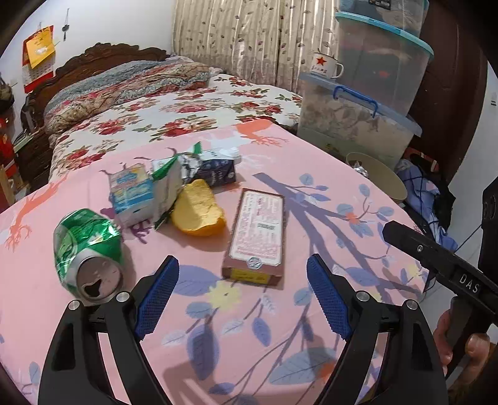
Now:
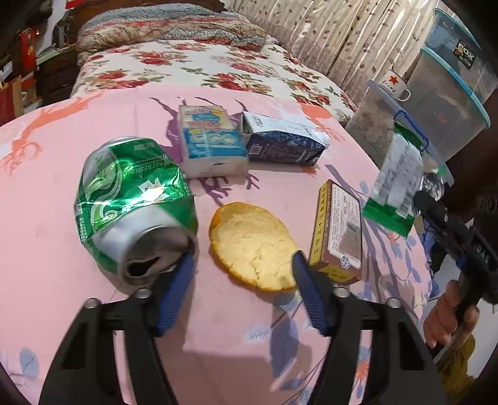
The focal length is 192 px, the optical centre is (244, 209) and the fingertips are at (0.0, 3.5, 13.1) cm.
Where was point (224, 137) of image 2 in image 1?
[139, 188]
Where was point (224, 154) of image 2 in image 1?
[139, 201]
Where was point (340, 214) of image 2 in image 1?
[250, 218]
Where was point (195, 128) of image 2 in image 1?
[119, 189]
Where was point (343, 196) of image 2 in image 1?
[259, 199]
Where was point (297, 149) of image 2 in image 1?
[202, 174]
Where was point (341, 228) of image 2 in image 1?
[250, 230]
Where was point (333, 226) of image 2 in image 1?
[239, 231]
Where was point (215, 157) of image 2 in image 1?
[132, 206]
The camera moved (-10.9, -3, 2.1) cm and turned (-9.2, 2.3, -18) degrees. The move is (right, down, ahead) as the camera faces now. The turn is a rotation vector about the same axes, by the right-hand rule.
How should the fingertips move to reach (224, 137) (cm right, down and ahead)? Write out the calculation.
Same point in image 1: (139, 188)
Lens distortion: too large to triangulate
Depth by eye ≈ 18.7 cm
Right of the camera ≈ -2.0 cm
Down from the camera ≈ -7.4 cm
Offset = (right, down, depth) − fingertips = (-2.0, -7.4, 18.7) − (0.0, 3.5, 13.1) = (-2.0, -10.9, 5.6) cm
Between the fingers? no
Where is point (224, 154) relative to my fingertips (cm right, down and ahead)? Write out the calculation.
Same point in image 1: (139, 201)
Lens distortion: too large to triangulate
Depth by eye ≈ 17.4 cm
Right of the camera ≈ -1.8 cm
Down from the camera ≈ -5.2 cm
Offset = (right, down, depth) − fingertips = (-1.8, -5.2, 17.4) − (0.0, 3.5, 13.1) = (-1.8, -8.7, 4.3) cm
Between the fingers? no
